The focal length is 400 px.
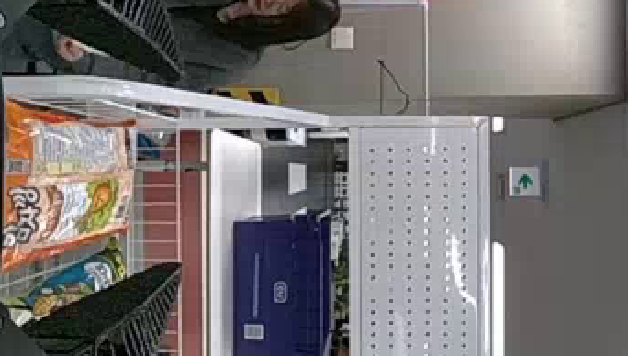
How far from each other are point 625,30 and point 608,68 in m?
0.225

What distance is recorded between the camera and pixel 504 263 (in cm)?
383.7

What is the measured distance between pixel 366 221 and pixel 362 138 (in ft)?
0.383

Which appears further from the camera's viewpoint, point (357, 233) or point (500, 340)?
point (500, 340)

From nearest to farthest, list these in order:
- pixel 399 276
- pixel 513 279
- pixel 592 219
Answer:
pixel 399 276 < pixel 592 219 < pixel 513 279

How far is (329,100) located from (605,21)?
154.6 cm

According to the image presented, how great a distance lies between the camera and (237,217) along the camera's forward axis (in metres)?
1.545

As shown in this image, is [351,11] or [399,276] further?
[351,11]

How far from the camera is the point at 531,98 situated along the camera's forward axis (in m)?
2.126

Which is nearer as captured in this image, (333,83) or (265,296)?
(265,296)

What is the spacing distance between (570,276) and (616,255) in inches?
21.42

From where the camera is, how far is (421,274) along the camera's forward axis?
0.552m

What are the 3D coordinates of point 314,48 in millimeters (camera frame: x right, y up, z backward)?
(8, 740, -2260)

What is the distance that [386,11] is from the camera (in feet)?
7.173

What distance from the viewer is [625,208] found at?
2.053 m

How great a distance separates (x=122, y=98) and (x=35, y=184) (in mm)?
132

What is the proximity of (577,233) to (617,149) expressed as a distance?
2.256 ft

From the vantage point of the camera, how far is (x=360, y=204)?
0.560 meters

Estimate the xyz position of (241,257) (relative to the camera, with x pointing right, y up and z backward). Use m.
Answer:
(-0.262, -0.292, -1.477)

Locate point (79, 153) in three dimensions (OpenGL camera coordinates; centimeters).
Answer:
(-24.0, 2.6, -42.0)

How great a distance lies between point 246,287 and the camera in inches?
57.89

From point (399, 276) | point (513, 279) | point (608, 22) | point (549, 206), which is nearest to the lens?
point (399, 276)

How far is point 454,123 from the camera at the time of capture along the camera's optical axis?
523 mm
